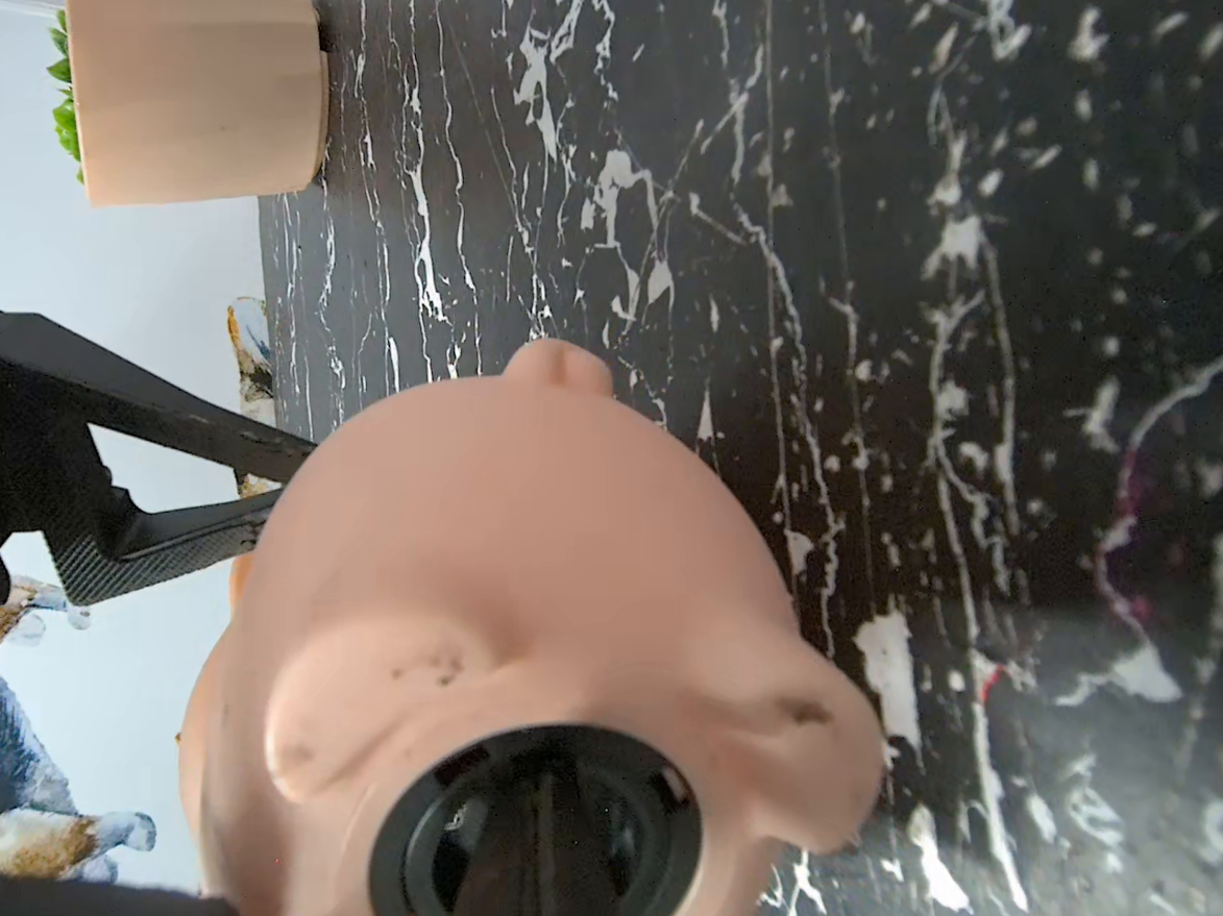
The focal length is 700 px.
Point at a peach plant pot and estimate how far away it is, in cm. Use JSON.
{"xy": [193, 66], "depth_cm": 34.5}
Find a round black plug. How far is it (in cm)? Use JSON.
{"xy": [420, 840], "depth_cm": 8.1}
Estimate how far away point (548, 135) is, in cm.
20.0
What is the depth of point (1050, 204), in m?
0.094
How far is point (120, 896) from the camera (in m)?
0.075
